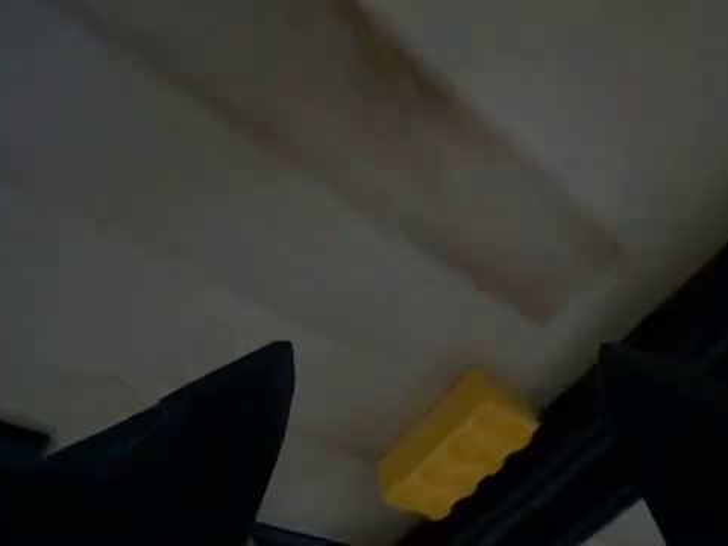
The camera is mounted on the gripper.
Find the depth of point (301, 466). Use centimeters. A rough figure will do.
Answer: 22
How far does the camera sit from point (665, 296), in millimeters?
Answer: 196
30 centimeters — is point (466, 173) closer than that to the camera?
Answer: yes
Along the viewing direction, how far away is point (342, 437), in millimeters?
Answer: 214
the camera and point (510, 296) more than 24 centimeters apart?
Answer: no
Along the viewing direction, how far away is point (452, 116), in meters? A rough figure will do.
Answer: 0.14
